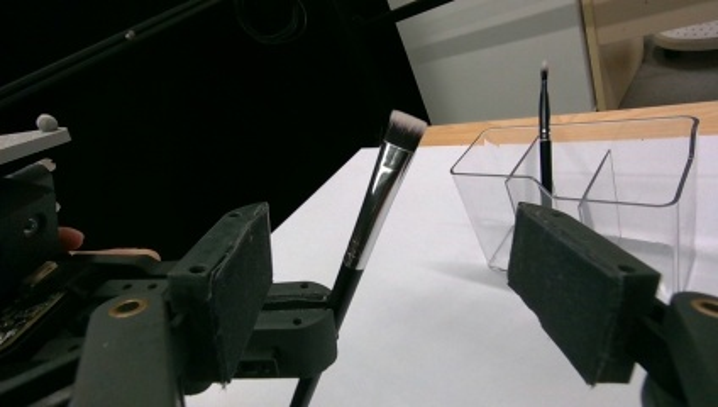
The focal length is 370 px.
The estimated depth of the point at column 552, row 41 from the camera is 1299 millimeters.
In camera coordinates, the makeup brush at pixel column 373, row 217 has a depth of 109 millimeters.
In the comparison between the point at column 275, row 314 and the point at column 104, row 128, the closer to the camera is the point at column 275, row 314.
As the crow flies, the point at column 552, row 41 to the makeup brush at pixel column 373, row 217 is 1491 millimeters.
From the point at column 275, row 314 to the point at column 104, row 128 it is 1190 millimeters.
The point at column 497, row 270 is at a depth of 307 millimeters.
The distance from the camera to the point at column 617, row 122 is 229 millimeters.
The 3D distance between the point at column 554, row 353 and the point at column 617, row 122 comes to 151 millimeters.
